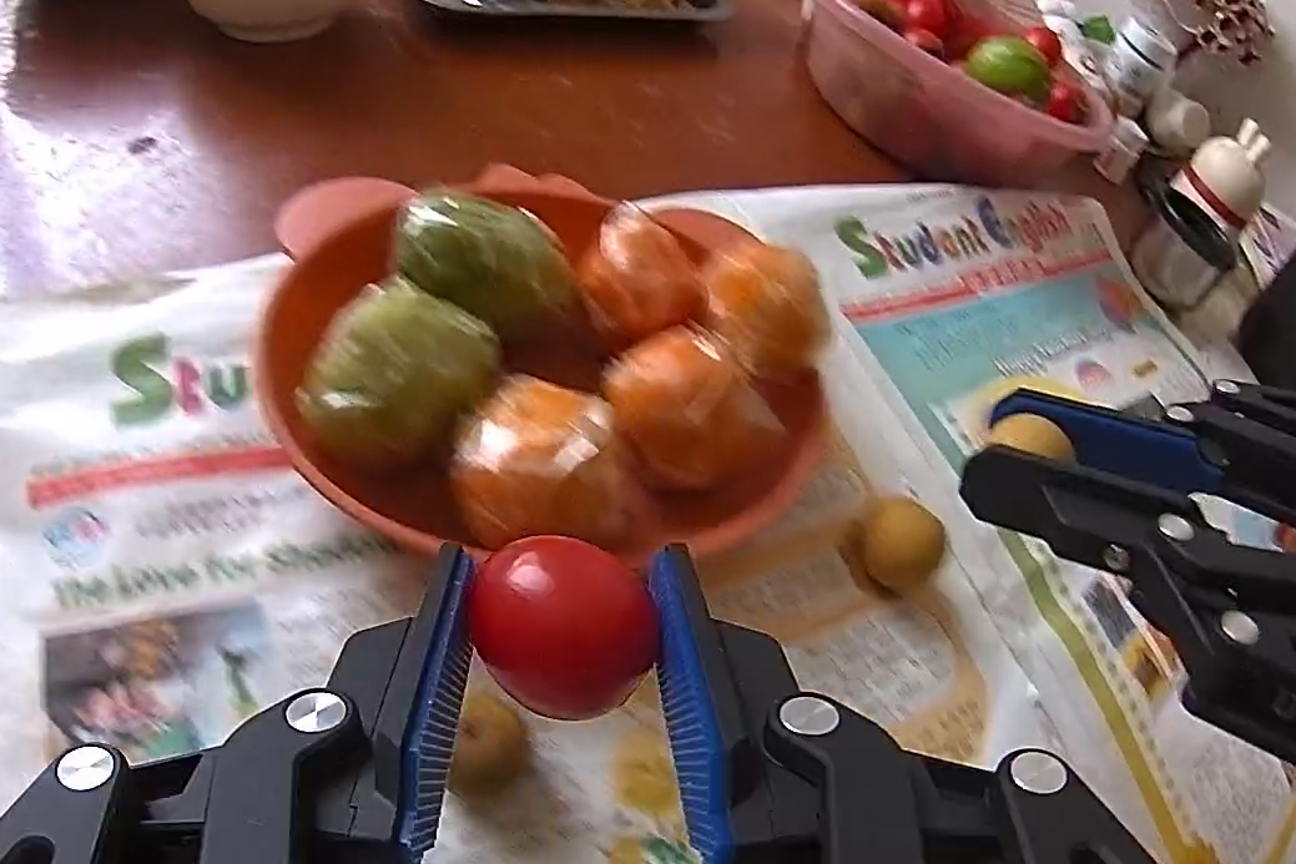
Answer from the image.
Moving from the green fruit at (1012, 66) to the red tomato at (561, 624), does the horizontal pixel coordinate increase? No.
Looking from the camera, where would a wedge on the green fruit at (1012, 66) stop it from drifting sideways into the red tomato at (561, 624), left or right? Left.
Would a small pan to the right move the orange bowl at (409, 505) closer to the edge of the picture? Yes.
